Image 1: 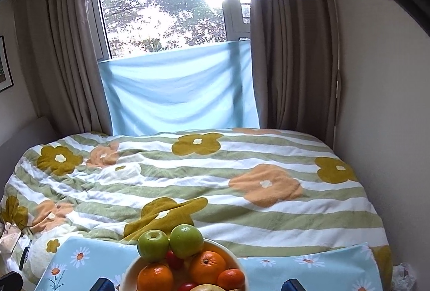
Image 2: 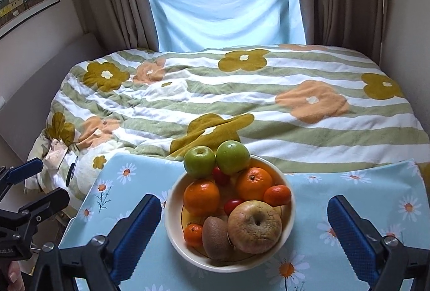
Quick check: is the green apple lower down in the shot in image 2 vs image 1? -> no
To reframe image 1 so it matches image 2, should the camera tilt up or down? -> down
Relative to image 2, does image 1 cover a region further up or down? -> up
